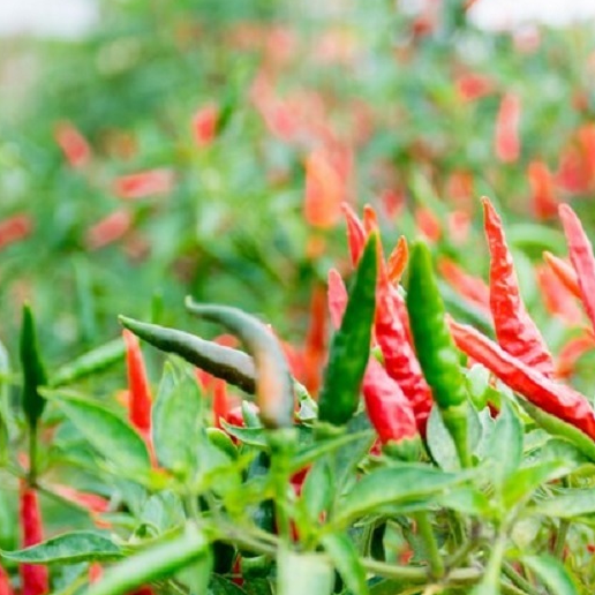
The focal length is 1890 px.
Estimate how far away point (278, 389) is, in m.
0.517
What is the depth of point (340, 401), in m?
0.526
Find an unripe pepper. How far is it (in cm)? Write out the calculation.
Location: (437, 349)
Edges: (416, 246), (467, 465)
Size in the image = √((467 - 416)² + (465 - 246)²) = 225 px
True size ≈ 6.3 cm
Distance from the camera = focal length × true size / size in the image = 1890 × 6.3 / 225 = 52.9 cm
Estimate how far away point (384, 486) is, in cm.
50.9
